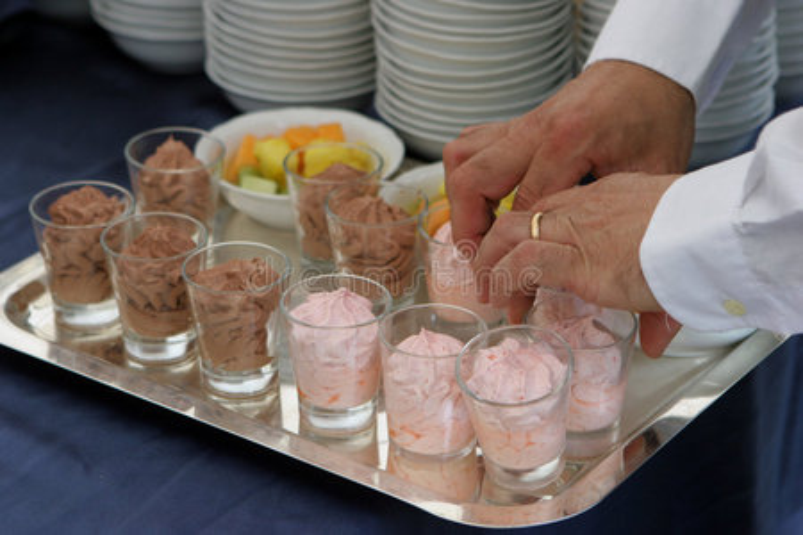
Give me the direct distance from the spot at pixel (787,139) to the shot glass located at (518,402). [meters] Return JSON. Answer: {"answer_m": 0.164}
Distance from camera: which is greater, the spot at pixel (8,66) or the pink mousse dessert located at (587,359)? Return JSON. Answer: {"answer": "spot at pixel (8,66)"}
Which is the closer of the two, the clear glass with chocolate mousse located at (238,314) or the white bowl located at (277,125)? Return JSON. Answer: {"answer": "clear glass with chocolate mousse"}
